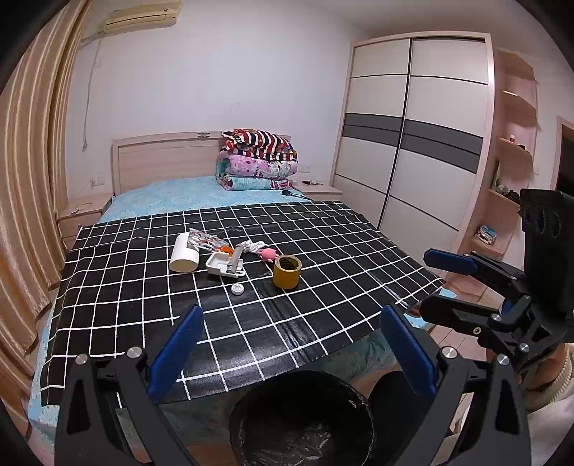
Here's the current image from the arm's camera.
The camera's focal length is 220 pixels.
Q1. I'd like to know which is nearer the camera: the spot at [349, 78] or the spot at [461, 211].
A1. spot at [461, 211]

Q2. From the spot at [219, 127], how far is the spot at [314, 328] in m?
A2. 2.02

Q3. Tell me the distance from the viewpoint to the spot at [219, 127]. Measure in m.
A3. 1.75

